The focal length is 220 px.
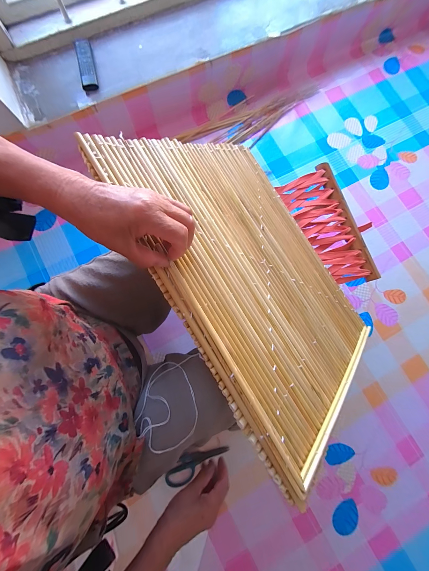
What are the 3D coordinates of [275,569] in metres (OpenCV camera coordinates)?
(0.154, 0.718, 0.543)

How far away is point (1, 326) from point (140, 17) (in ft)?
3.274

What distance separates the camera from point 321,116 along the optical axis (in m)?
0.797

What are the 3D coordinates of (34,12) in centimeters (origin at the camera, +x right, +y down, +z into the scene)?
(-50.8, -77.3, 62.9)

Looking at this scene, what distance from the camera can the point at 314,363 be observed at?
32.7 centimetres

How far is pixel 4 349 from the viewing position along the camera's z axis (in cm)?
18.3

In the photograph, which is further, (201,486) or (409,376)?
(409,376)

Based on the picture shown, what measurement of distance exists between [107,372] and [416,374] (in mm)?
838

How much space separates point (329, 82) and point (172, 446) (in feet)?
4.002

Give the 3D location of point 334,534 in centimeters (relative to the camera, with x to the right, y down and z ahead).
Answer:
(31.8, 66.1, 56.9)

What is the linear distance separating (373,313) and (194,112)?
915mm

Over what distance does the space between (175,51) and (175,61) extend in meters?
0.039

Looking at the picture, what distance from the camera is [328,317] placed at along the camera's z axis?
0.392 metres

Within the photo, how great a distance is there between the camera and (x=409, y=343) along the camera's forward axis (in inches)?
26.09

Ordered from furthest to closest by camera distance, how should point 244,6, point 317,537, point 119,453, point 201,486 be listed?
point 244,6
point 317,537
point 201,486
point 119,453

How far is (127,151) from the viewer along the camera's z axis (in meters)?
0.292

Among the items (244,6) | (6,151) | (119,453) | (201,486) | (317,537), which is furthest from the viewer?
(244,6)

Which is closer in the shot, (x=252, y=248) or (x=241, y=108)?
(x=252, y=248)

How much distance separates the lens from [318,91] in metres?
0.808

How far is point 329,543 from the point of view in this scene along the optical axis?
56.1 centimetres

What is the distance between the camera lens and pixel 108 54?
0.667m

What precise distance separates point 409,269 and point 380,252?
11.2 cm

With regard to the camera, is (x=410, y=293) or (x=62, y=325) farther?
(x=410, y=293)
